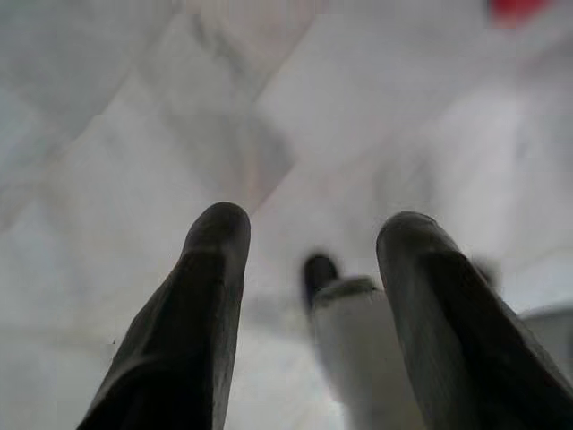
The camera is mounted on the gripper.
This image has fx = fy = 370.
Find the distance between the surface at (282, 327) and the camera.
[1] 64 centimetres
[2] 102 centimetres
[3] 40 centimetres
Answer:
1
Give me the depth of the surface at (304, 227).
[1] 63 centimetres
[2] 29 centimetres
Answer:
1
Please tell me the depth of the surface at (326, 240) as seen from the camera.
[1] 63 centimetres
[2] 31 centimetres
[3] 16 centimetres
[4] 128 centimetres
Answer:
1
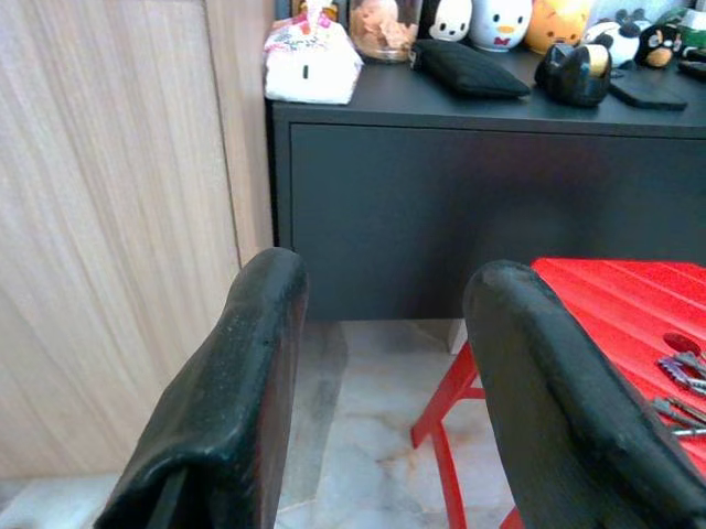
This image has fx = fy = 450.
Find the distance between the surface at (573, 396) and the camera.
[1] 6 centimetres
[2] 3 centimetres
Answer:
1
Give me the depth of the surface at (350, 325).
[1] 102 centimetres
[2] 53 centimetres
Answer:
1
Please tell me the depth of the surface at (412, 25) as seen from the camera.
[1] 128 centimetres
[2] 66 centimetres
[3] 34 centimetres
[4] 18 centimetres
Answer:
2
